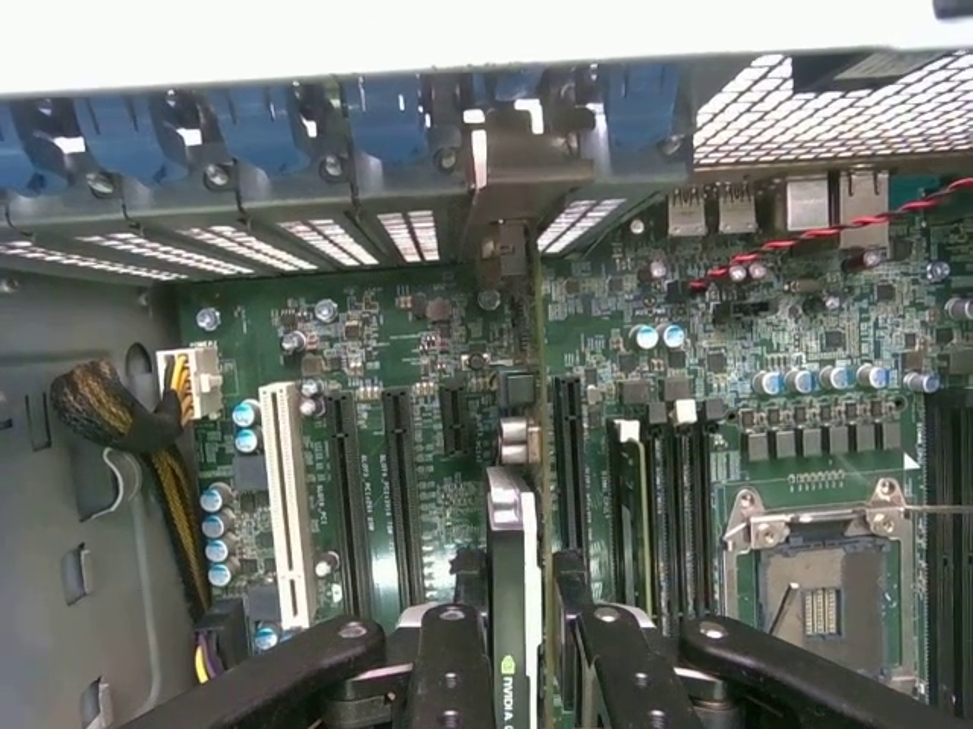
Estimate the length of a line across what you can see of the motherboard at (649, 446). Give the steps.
Actual size ~ 27.6 cm
Endpoints: (196, 430), (924, 456)
Size in the image = sqrt((924 - 196)**2 + (456 - 430)**2) = 728 px
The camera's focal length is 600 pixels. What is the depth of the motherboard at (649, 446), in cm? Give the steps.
Distance from the camera = focal length * actual size / size in the image = 600 * 27.6 / 728 = 22.7 cm
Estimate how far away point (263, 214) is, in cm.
11.5
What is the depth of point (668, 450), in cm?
22.1
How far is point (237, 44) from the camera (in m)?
0.07
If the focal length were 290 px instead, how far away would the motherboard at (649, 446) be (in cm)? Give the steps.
Distance from the camera = focal length * actual size / size in the image = 290 * 27.6 / 728 = 11.0 cm
